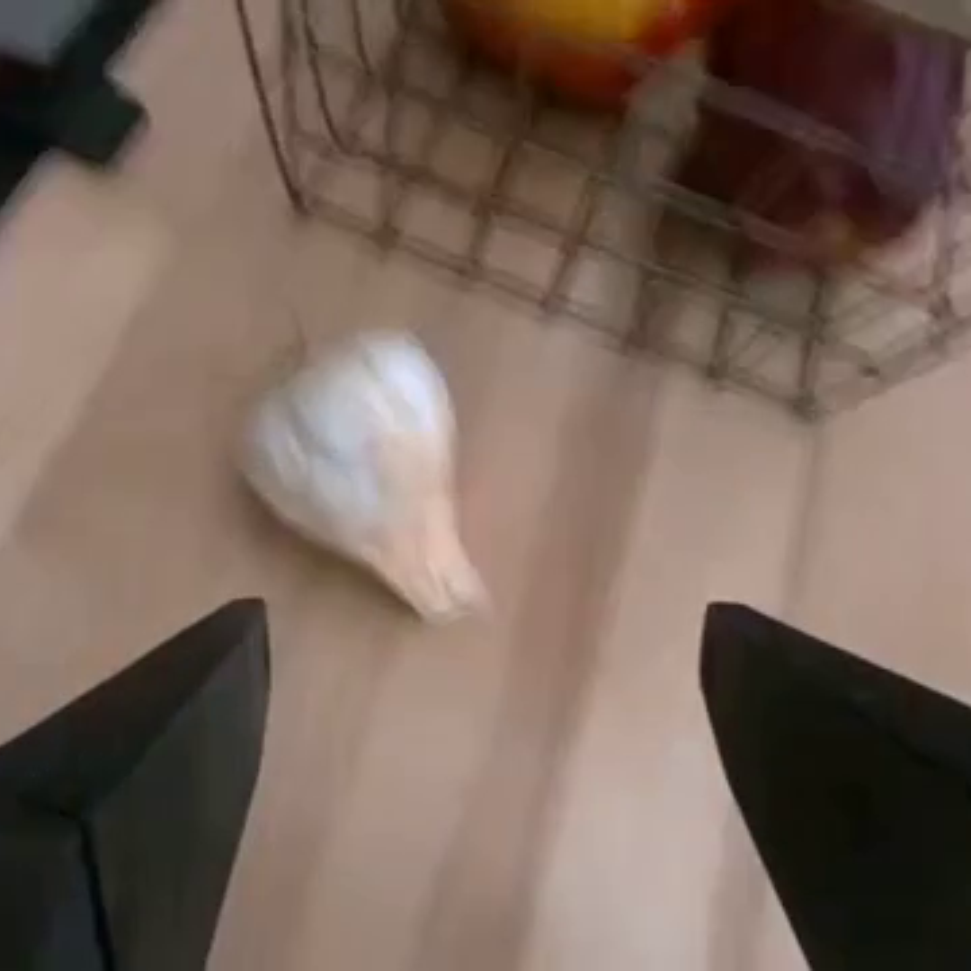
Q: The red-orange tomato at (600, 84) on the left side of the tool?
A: No.
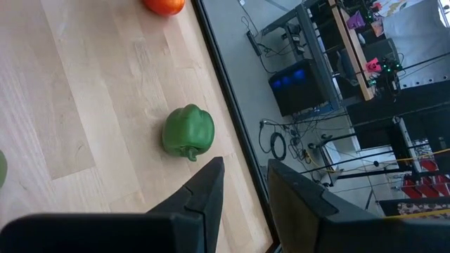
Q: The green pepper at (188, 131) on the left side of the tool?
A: Yes.
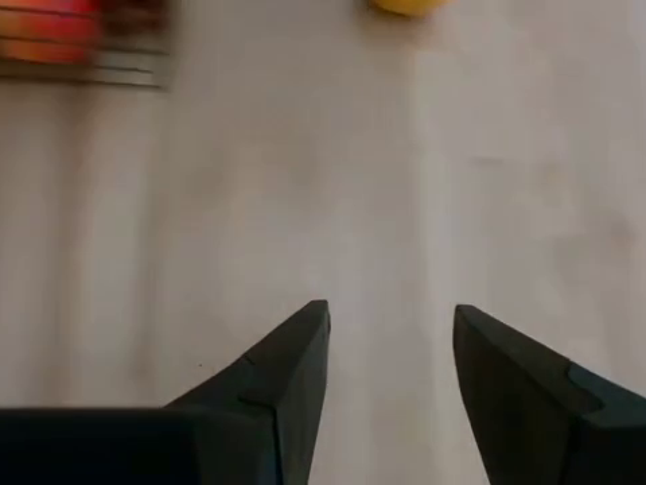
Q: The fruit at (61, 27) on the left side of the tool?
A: Yes.
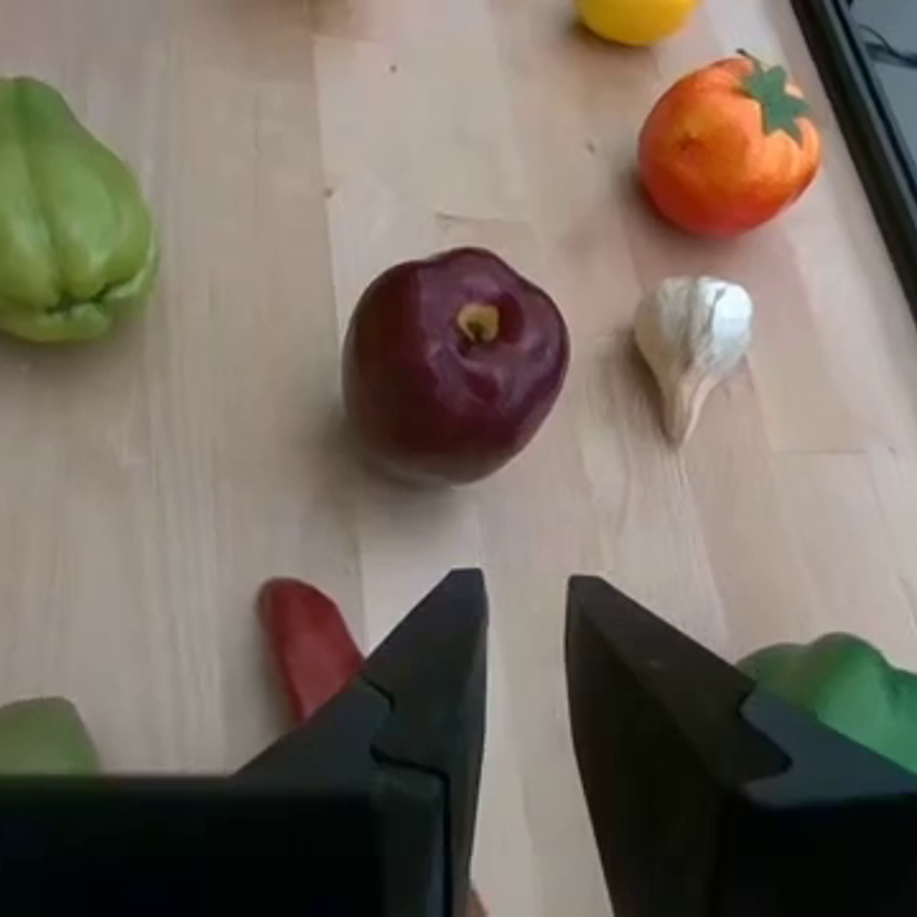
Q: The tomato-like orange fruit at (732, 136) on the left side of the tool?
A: No.
